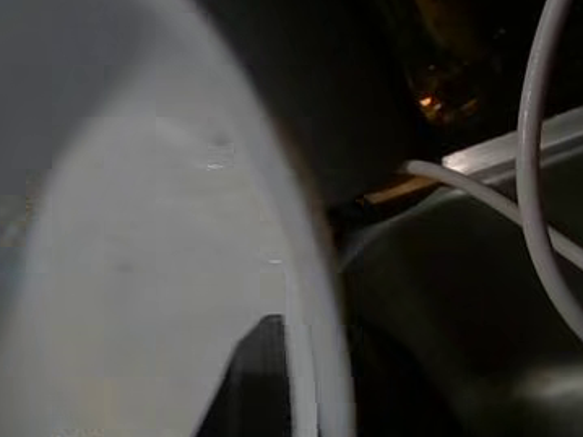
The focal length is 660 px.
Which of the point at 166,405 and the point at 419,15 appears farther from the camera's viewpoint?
the point at 419,15

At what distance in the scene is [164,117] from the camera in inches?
4.60

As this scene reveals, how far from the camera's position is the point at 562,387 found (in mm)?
456

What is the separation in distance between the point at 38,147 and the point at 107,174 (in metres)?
0.019

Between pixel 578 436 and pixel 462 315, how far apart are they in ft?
0.356

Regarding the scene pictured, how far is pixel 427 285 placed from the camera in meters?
0.450

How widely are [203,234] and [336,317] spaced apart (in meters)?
0.052

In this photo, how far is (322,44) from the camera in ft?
1.355

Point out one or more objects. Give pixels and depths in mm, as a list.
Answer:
- plate (51,263): 148 mm

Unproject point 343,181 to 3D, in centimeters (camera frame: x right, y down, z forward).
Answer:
(3.5, -2.6, 45.0)

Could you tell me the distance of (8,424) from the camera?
6.12 inches

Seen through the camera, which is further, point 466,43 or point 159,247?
point 466,43

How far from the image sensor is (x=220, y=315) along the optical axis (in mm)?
121

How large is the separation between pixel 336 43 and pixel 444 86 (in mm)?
85

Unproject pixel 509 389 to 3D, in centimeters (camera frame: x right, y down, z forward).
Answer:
(15.5, 12.2, 46.9)

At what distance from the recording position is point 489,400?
0.472 metres

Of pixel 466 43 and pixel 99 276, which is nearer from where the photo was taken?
pixel 99 276

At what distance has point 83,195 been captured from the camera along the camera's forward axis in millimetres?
137
